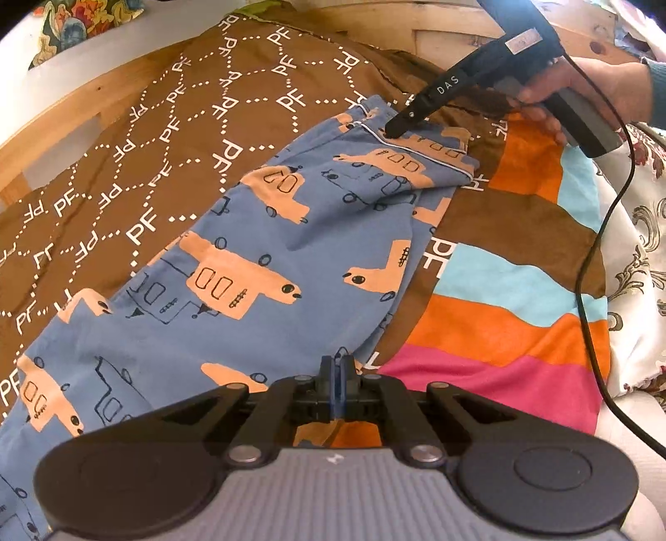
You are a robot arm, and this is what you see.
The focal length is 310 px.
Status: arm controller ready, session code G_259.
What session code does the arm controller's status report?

The session code is G_259.

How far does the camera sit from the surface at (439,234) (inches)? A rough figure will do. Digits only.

8

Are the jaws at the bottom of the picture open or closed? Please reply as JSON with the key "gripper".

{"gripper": "closed"}

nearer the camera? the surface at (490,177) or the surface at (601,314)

surface at (601,314)

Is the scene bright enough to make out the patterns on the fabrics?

Yes, the scene is brightly lit and the fabric patterns are clear.

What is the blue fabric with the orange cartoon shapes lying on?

It is lying on the brown patterned bedspread.

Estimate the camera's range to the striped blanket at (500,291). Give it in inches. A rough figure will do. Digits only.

7

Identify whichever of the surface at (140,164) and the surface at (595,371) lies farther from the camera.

surface at (140,164)

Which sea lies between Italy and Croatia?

The Adriatic Sea

